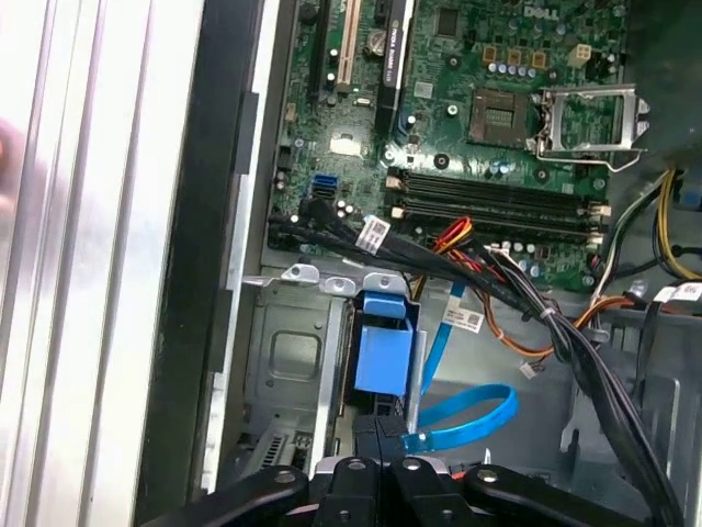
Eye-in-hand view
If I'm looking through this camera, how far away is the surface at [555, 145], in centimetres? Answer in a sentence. From where the picture was taken, the surface at [555, 145] is about 31.1 centimetres away.
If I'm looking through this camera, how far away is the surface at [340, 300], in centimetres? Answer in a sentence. From where the picture was taken, the surface at [340, 300] is about 18.0 centimetres away.
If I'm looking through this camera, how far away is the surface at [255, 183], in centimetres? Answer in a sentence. From where the picture was taken, the surface at [255, 183] is about 16.8 centimetres away.
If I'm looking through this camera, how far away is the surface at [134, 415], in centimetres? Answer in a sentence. From where the picture was taken, the surface at [134, 415] is about 33.3 centimetres away.
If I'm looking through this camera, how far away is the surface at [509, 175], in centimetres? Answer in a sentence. From where the picture was taken, the surface at [509, 175] is about 31.9 centimetres away.
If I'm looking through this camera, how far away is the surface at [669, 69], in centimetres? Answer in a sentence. From where the picture was taken, the surface at [669, 69] is about 28.1 centimetres away.
